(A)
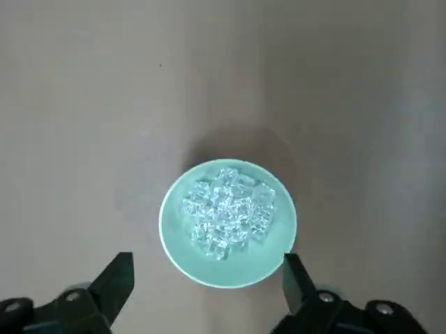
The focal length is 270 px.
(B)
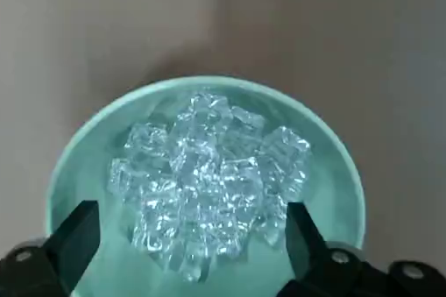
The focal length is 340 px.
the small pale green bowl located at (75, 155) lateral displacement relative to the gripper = 1.9 in left.
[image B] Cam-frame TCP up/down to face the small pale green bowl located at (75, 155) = Up.
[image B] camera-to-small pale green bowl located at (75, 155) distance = 5.5 in.
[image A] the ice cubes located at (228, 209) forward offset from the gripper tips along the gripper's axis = 5.4 in.
